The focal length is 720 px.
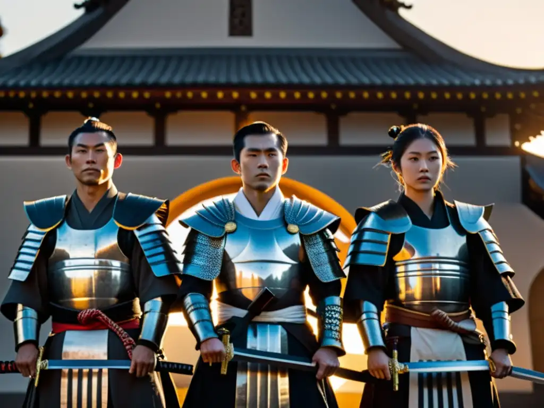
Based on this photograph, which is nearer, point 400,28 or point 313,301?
point 313,301

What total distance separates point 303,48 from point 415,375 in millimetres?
6425

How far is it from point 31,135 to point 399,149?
5684mm

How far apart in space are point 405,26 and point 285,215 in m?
6.75

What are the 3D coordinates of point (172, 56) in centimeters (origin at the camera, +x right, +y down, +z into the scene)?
(-124, -184, 903)

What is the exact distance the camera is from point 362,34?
30.8ft

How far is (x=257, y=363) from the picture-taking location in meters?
3.29

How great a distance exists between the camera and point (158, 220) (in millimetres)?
3566

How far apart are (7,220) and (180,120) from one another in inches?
88.0

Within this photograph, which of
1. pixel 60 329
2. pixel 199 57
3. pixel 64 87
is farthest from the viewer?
pixel 199 57

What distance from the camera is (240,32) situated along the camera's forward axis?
922cm

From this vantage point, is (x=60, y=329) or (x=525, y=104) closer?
(x=60, y=329)

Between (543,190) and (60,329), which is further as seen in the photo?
(543,190)

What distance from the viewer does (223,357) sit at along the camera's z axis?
10.3 ft

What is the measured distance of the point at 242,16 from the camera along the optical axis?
9227 mm

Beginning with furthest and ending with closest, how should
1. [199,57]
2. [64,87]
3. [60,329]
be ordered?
[199,57], [64,87], [60,329]

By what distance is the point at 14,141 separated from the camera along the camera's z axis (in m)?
8.21

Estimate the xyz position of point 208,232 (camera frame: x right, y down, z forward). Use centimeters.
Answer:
(-30, 14, 345)

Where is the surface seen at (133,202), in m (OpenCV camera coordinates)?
(-0.68, -0.01, 3.56)

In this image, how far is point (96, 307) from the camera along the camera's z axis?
3361 millimetres

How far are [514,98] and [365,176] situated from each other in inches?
70.3

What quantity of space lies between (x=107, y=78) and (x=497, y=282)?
18.2 ft

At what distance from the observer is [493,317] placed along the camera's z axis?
3.46 m
